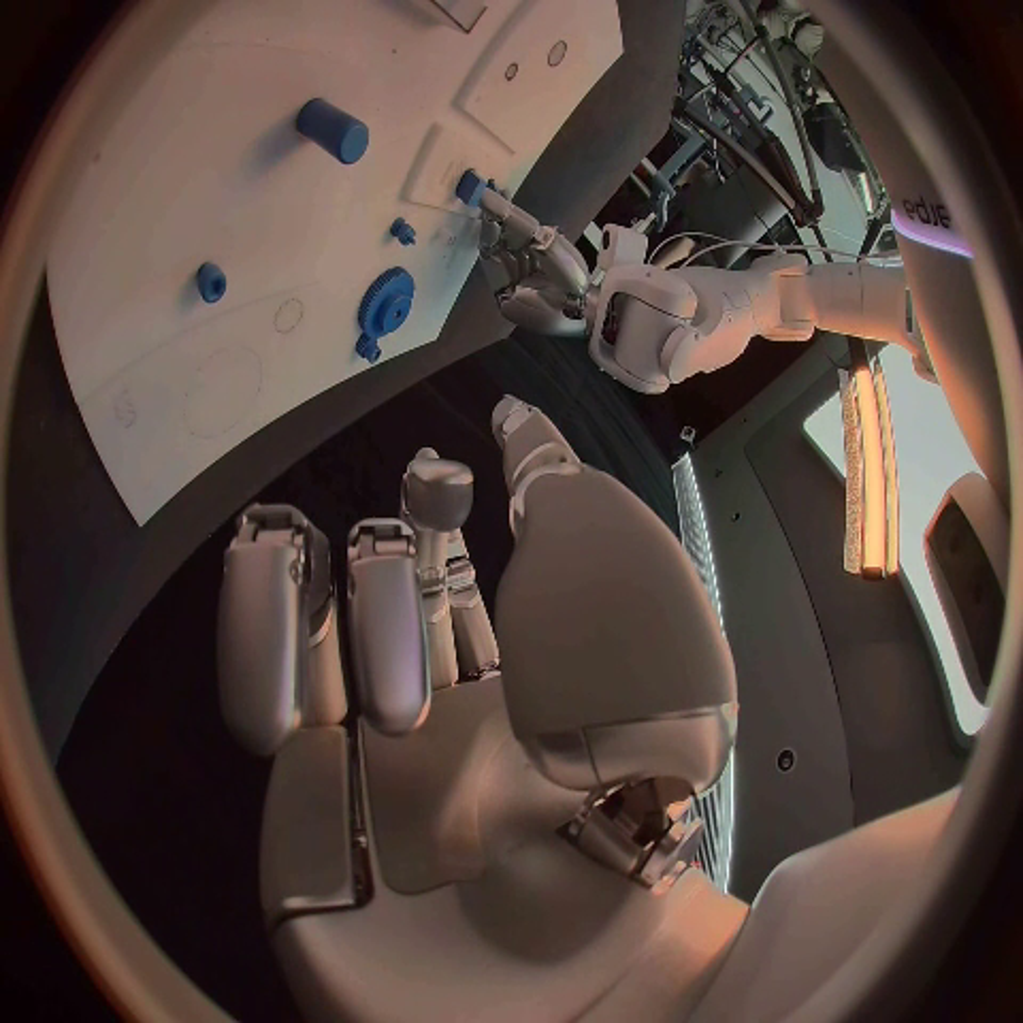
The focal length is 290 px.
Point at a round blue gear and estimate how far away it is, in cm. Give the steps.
Pixel: (386, 301)
Endpoints: (358, 347), (408, 272)
Span in pixels = √((408 − 358)² + (347 − 272)²) = 90 px
True span ≈ 7.3 cm
Depth = focal length × true span / span in pixels = 290 × 7.3 / 90 = 23.5 cm
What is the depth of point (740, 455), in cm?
183.3
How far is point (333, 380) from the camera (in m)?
0.245
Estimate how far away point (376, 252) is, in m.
0.177
